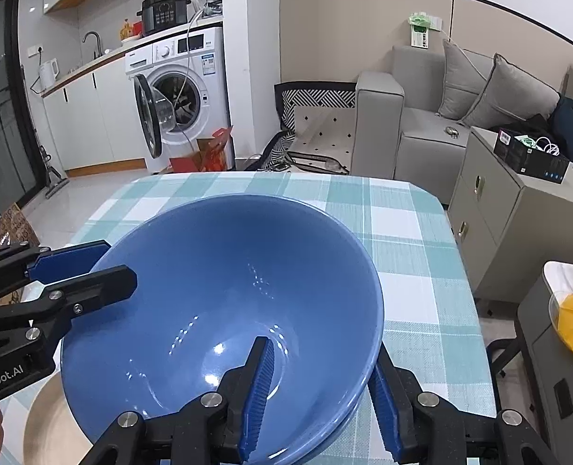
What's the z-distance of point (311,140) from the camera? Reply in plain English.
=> Roughly 192.2 cm from the viewpoint.
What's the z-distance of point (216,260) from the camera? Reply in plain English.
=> Roughly 19.4 cm from the viewpoint.
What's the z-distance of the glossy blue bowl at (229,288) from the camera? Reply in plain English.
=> Roughly 19.5 cm from the viewpoint.
